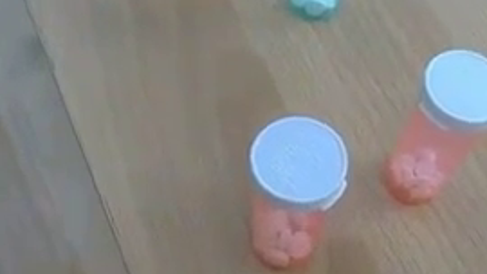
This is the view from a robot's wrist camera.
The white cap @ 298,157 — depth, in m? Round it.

Its depth is about 0.16 meters.

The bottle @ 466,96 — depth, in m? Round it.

Its depth is about 0.17 meters.

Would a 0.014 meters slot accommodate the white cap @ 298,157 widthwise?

nope

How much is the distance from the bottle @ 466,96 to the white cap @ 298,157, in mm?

About 55 millimeters apart.

